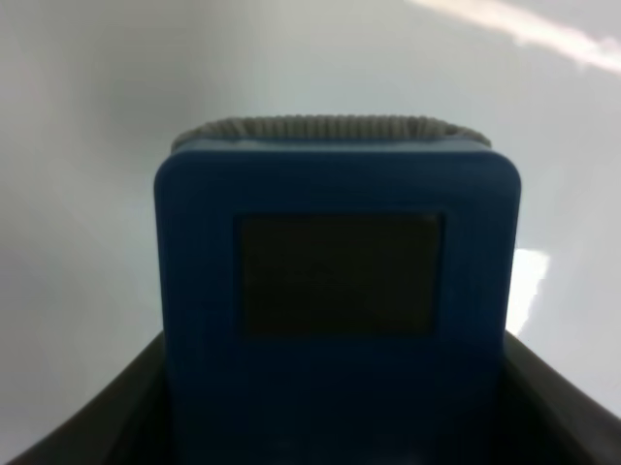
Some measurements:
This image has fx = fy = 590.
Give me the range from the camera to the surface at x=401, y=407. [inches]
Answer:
3.7 inches.
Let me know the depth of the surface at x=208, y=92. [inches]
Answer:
9.1 inches.
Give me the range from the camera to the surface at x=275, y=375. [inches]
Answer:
3.6 inches.
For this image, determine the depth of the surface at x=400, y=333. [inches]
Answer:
3.5 inches.
